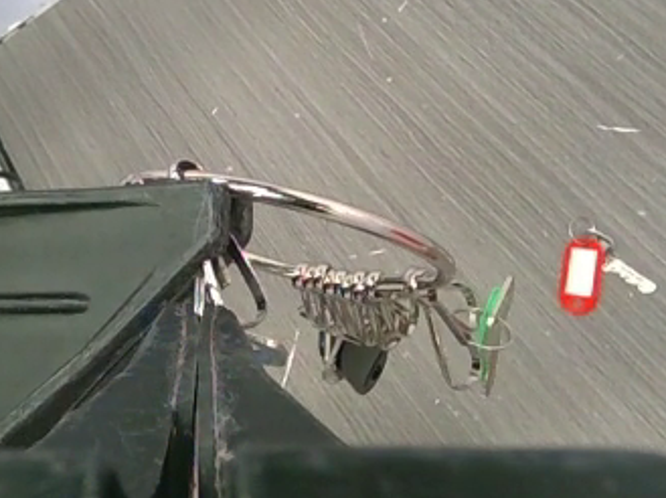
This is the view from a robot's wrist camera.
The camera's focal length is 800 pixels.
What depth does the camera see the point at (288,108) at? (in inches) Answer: 24.1 inches.
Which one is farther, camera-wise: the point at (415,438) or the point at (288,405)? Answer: The point at (415,438).
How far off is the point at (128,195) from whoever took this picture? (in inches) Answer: 6.2 inches.
